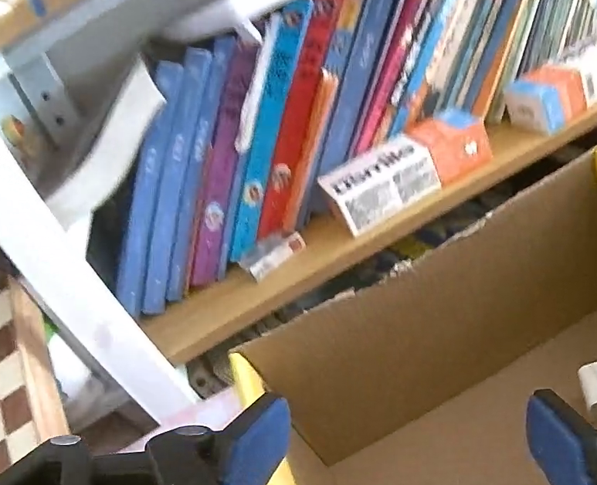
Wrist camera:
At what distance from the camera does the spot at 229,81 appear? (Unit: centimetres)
45.8 cm
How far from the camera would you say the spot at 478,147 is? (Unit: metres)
0.474 m
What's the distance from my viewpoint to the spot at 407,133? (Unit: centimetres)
49.8 cm
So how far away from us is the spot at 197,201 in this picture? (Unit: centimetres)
49.2 cm
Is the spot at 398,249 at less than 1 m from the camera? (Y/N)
Y
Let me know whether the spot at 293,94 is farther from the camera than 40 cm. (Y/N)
Y
